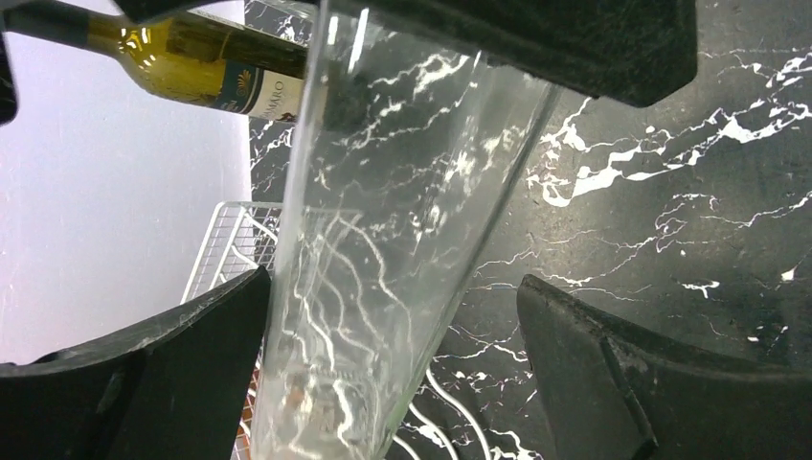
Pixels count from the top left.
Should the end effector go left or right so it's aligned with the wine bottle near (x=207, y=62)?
left
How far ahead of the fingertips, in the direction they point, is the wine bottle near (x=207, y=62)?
228 mm
